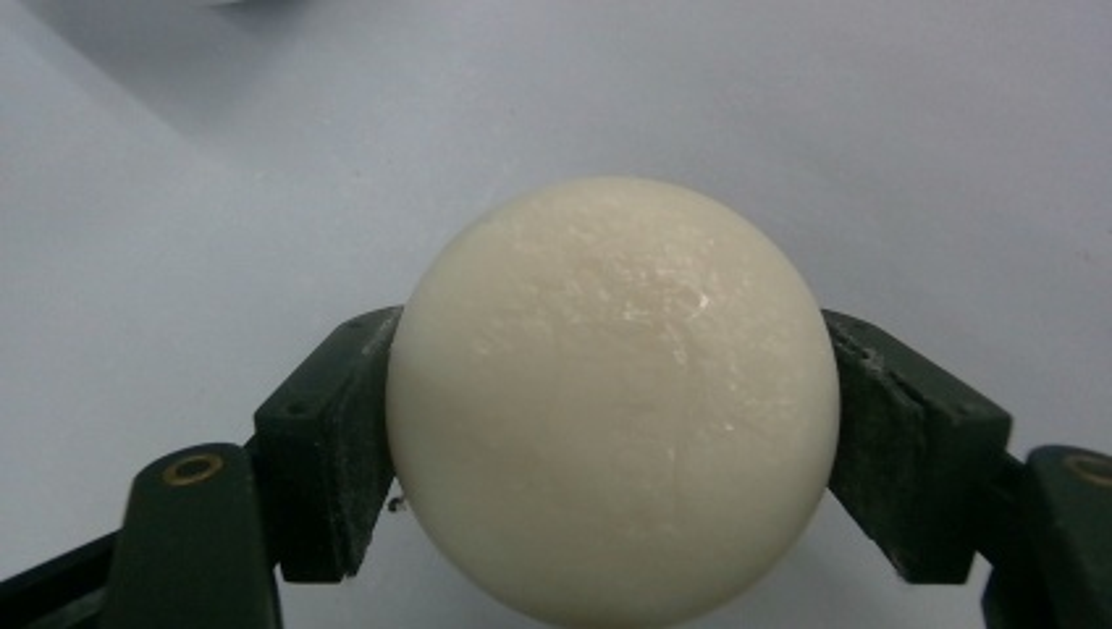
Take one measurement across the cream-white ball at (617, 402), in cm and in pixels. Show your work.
Real span ≈ 6.4 cm
Opposite edges: (389, 402), (837, 402)
Span in pixels = 837 − 389 = 448 px
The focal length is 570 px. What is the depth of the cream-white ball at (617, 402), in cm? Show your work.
Depth = focal length × real span ÷ span in pixels = 570 × 6.4 ÷ 448 = 8.1 cm
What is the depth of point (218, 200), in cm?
15.8
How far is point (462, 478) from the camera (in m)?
0.077
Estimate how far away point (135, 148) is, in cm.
16.4
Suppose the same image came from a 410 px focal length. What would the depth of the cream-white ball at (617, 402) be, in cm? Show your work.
Depth = focal length × real span ÷ span in pixels = 410 × 6.4 ÷ 448 = 5.9 cm
